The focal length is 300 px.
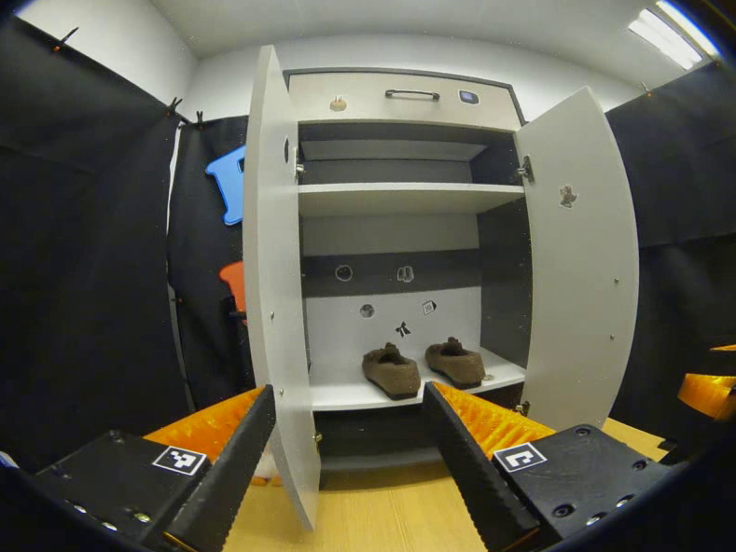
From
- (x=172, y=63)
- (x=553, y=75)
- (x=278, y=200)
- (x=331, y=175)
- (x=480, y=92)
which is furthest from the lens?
(x=553, y=75)

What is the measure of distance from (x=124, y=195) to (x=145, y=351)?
57.4cm

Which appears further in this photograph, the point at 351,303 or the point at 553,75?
the point at 553,75

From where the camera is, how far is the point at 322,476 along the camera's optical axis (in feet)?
1.769

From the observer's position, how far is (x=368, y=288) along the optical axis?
80.7cm

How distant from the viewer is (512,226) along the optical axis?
0.640 meters

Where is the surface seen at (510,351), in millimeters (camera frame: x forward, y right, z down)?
(669, 358, 218)

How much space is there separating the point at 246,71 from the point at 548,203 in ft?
5.465

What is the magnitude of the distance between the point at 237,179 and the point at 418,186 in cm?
74.1

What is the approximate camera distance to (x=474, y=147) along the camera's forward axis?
0.666 metres

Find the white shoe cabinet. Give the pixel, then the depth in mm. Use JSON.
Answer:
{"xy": [405, 196], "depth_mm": 568}

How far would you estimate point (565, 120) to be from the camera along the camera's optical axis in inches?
14.38

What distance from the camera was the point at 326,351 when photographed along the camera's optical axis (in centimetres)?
79.5

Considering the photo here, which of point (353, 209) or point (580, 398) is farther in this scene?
point (353, 209)

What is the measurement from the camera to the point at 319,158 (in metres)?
0.732

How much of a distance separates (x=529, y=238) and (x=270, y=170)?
1.759 ft

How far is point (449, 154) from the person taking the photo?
721 millimetres

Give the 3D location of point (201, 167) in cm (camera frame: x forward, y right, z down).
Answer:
(93.2, -63.1, -46.0)
